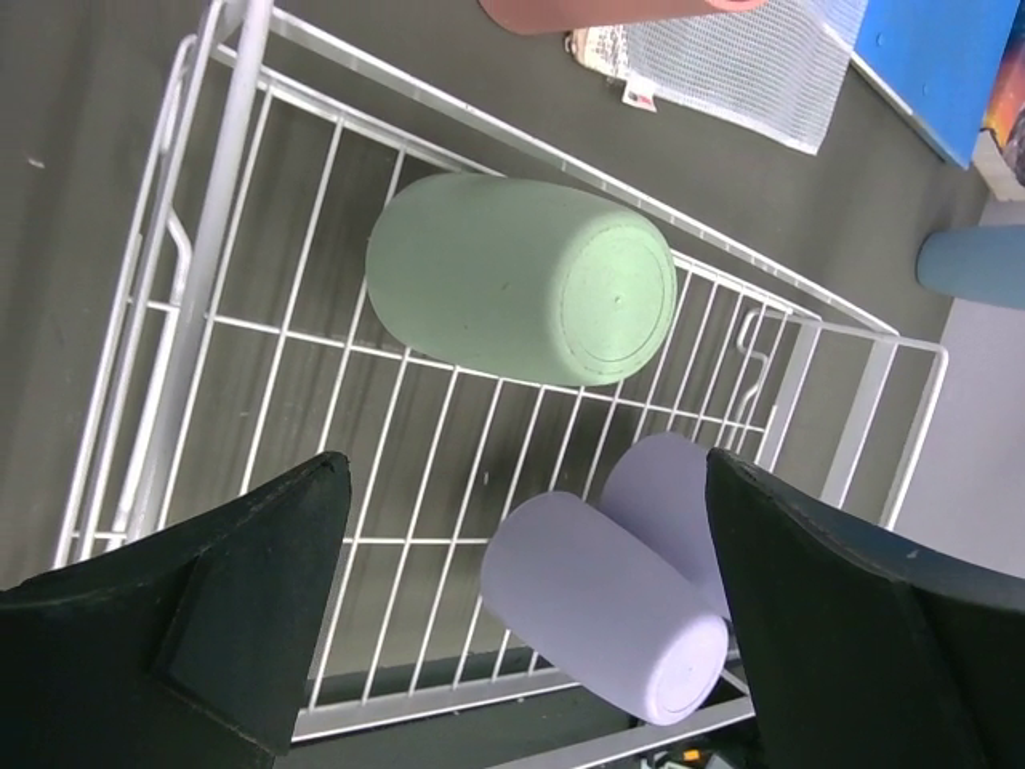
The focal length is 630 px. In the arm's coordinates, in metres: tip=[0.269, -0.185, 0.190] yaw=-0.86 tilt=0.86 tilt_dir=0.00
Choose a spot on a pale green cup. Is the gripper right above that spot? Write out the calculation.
Pale green cup: pixel (521, 301)
Going straight down, the gripper lands at: (299, 350)
Offset right in the image ~ 0.022 m
Offset up in the image ~ 0.034 m
Image right, in the arm's axes = (cos(yaw), sin(yaw)) = (cos(-0.86), sin(-0.86)) = (0.652, -0.758)
Image up, in the arm's axes = (-sin(yaw), cos(yaw)) = (0.758, 0.652)
Move = offset right * image right + offset up * image up = 0.022 * (0.652, -0.758) + 0.034 * (0.758, 0.652) = (0.040, 0.005) m
New position = tip + move = (0.269, -0.185) + (0.040, 0.005) = (0.309, -0.180) m
Distance to move = sqrt(0.040**2 + 0.005**2) = 0.040 m
Lined up (within 0.02 m)? 0.040 >= 0.02, so no
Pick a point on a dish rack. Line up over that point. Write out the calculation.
Dish rack: pixel (209, 257)
Going straight down, the gripper lands at: (299, 350)
Offset right in the image ~ -0.058 m
Offset up in the image ~ 0.050 m
Image right, in the arm's axes = (cos(yaw), sin(yaw)) = (cos(-0.86), sin(-0.86)) = (0.652, -0.758)
Image up, in the arm's axes = (-sin(yaw), cos(yaw)) = (0.758, 0.652)
Move = offset right * image right + offset up * image up = -0.058 * (0.652, -0.758) + 0.050 * (0.758, 0.652) = (0.000, 0.077) m
New position = tip + move = (0.269, -0.185) + (0.000, 0.077) = (0.269, -0.108) m
Distance to move = sqrt(0.000**2 + 0.077**2) = 0.077 m
Lined up already (within 0.02 m)? 0.077 >= 0.02, so no
